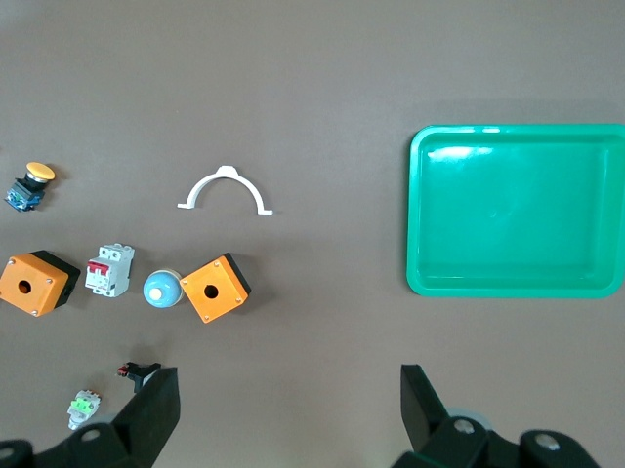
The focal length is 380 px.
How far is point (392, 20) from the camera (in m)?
0.563
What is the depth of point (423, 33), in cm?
56.4
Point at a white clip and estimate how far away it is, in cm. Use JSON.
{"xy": [227, 171], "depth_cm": 59.5}
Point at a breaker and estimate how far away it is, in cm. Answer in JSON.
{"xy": [107, 270], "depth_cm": 56.8}
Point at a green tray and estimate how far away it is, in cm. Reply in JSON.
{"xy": [518, 207], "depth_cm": 59.2}
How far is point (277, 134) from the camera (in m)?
0.595
